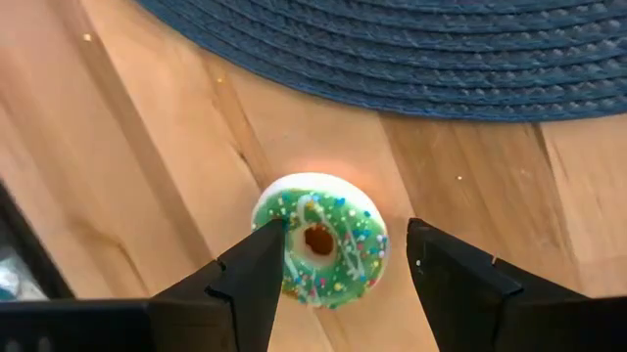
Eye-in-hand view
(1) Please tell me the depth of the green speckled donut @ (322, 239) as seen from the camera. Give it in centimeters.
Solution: 10.8 centimeters
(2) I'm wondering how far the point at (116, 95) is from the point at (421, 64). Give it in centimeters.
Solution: 11.2 centimeters
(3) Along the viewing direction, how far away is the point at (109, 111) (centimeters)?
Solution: 12.4 centimeters
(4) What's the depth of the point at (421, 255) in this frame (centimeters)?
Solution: 9.1 centimeters
